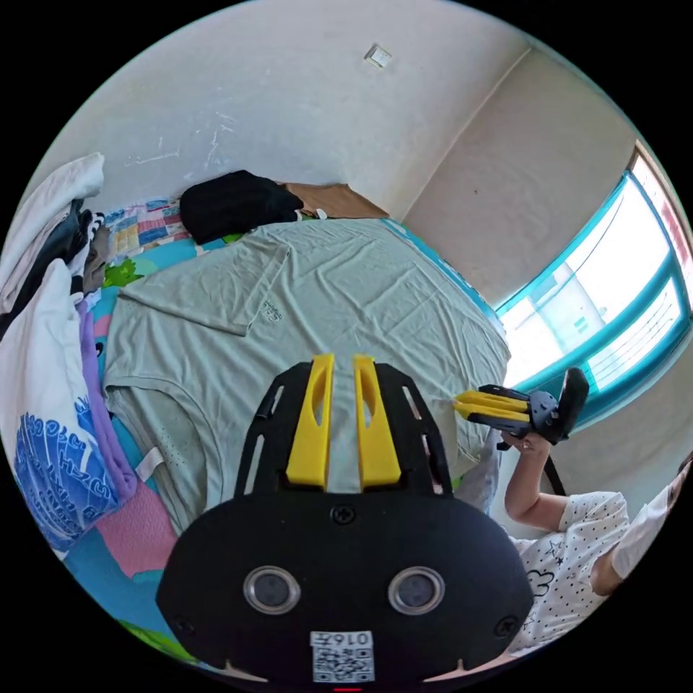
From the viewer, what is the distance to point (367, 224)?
1.026 meters

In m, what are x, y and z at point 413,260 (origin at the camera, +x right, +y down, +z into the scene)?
(0.339, -0.484, 0.969)

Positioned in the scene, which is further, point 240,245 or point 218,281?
point 240,245

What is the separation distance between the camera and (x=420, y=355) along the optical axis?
610 mm

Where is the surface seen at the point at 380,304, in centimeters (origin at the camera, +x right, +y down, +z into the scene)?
(10.9, -16.4, 66.6)

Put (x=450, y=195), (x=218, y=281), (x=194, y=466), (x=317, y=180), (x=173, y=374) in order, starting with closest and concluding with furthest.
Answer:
(x=194, y=466)
(x=173, y=374)
(x=218, y=281)
(x=317, y=180)
(x=450, y=195)

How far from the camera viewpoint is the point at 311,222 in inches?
31.74

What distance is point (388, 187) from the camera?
162.9 cm

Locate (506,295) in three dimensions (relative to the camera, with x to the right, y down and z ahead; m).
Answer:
(1.892, -0.687, 1.946)

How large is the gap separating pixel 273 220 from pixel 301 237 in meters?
0.136

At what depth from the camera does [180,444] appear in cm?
27.1

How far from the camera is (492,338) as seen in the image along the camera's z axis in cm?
87.8

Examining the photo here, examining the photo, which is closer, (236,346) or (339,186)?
(236,346)

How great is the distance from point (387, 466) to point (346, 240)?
934 millimetres

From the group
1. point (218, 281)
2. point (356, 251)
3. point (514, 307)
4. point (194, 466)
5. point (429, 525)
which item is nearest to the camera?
point (429, 525)

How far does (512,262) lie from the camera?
1.726m

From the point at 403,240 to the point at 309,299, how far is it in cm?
85.5

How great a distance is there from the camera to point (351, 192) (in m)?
1.258

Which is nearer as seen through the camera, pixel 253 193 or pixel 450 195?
pixel 253 193

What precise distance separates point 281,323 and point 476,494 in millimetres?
994

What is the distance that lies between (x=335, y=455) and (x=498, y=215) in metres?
2.703

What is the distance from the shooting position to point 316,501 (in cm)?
4.9

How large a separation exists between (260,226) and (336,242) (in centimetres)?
31.9
